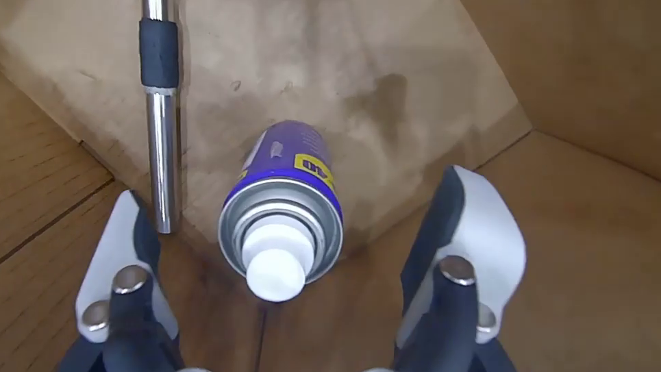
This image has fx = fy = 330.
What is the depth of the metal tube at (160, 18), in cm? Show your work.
Physical size ≈ 1.7 cm
Edges: (141, 18), (177, 18)
Apparent size = 177 - 141 = 36 px
Depth = focal length * physical size / apparent size = 330 * 1.7 / 36 = 15.6 cm
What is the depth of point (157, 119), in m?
0.18
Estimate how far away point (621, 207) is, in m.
0.12
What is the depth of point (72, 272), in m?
0.16
